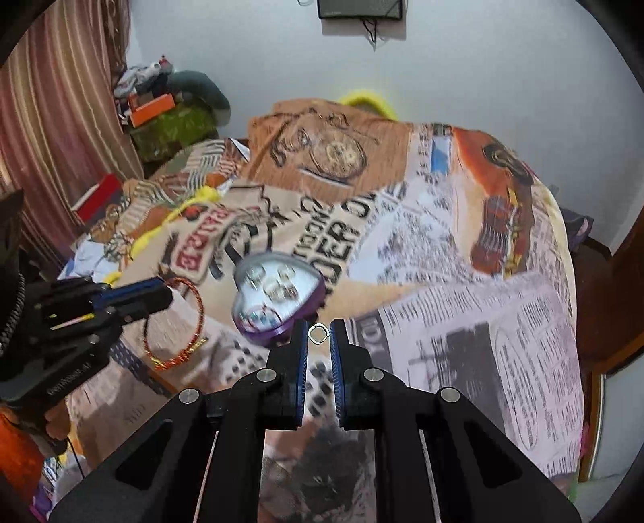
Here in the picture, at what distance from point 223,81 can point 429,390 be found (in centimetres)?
177.0

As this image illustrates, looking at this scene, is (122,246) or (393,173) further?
(122,246)

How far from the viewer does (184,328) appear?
9.99 inches

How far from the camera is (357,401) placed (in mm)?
70

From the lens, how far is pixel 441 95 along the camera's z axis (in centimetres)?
89.2

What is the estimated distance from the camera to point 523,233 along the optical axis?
32.2 cm

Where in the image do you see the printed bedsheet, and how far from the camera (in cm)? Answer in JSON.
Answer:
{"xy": [462, 282], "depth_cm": 23.9}

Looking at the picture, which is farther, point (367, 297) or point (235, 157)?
point (235, 157)

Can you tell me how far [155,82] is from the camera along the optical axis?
91.8 cm

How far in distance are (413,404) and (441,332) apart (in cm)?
15.5

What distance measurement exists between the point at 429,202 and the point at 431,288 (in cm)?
18.2

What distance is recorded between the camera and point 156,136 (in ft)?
3.735

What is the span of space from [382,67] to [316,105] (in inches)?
28.94

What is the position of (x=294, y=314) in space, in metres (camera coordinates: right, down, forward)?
(-0.018, 0.046, 0.232)

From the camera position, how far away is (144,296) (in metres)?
0.136

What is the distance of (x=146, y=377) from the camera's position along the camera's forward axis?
0.675 feet

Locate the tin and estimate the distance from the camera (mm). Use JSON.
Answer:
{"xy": [299, 299], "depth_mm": 238}

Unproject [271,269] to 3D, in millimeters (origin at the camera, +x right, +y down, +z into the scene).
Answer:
(-47, 4, 276)

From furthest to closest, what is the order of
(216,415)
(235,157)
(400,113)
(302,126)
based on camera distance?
(400,113), (235,157), (302,126), (216,415)
